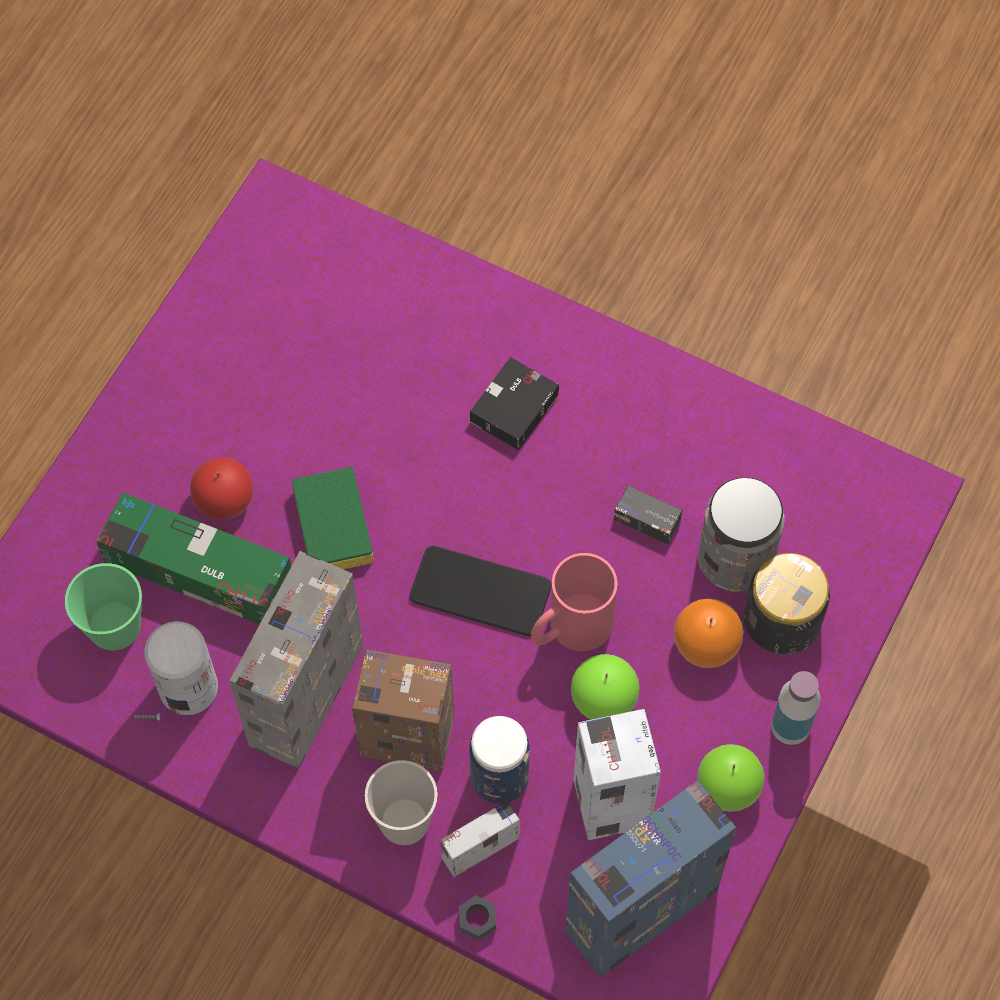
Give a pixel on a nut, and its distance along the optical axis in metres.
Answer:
[480,905], 2.492 metres

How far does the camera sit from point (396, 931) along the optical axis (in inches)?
123.43

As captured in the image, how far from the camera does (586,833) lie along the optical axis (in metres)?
2.540

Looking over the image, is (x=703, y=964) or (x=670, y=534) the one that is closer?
(x=703, y=964)

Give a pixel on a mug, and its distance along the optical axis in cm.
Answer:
[580, 603], 265.2 cm

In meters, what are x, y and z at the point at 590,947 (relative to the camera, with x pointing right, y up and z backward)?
(0.094, -0.464, -2.422)

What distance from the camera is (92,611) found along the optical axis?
2642 mm

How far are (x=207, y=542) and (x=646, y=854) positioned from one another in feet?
2.126

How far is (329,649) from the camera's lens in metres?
2.487

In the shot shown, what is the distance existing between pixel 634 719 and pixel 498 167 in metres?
1.462

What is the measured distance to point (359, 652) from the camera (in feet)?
8.630

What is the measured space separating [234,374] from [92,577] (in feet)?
1.074

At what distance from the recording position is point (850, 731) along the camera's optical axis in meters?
3.253

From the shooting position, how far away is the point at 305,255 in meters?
2.852

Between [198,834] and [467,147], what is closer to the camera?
[198,834]

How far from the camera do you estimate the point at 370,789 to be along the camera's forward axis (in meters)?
2.475

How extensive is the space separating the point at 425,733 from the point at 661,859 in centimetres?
31.3

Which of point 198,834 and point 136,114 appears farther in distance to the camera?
point 136,114

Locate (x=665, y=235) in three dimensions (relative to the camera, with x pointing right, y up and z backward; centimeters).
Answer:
(25.5, 40.7, -359.5)
